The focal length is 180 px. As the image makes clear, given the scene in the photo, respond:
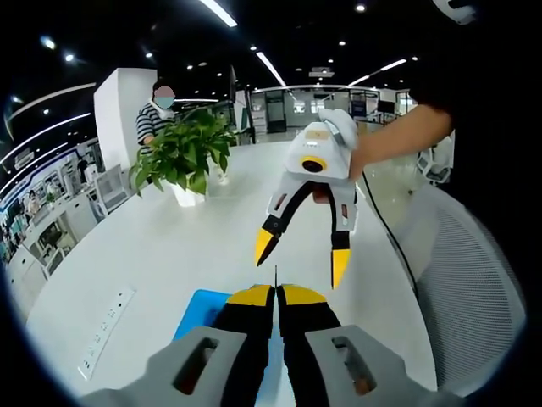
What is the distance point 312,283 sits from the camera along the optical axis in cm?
29.6

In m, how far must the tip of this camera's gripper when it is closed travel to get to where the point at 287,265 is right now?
0.238

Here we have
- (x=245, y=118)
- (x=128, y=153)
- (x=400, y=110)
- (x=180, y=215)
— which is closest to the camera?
(x=180, y=215)

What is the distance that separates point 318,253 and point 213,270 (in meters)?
0.223

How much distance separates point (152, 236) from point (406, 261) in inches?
27.45

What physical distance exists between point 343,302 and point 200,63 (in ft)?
15.723

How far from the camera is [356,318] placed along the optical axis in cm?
21.7

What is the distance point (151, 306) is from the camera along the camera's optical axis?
25.0 cm

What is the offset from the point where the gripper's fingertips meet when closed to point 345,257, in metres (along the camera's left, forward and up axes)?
(-0.077, 0.067, -0.001)

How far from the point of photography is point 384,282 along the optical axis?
26.2cm

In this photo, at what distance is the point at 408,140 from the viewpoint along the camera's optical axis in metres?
0.221

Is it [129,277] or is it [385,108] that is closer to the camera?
[129,277]

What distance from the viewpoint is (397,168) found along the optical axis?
10.567 feet

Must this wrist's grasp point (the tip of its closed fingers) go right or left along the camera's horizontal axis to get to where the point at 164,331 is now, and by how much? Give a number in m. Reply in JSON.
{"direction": "left", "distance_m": 0.194}

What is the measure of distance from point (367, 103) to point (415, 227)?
6374mm

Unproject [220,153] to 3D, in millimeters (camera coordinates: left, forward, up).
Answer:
(171, 538, 162)

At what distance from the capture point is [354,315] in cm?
22.2

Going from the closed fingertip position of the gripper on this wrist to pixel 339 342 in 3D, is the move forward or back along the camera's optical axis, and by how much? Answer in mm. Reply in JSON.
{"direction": "back", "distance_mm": 66}

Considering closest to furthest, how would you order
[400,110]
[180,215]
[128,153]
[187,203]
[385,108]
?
[180,215] → [187,203] → [128,153] → [385,108] → [400,110]

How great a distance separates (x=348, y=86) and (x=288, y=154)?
6.657 m

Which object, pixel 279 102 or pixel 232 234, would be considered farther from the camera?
pixel 279 102

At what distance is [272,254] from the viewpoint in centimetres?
37.6

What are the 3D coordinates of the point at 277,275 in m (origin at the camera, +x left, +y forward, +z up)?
(-0.006, 0.322, -0.138)

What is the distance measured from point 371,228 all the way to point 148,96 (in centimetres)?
377.3

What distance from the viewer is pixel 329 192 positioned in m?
0.221

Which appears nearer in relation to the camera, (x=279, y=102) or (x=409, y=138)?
(x=409, y=138)

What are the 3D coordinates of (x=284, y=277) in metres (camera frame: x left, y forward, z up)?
(-0.020, 0.316, -0.139)
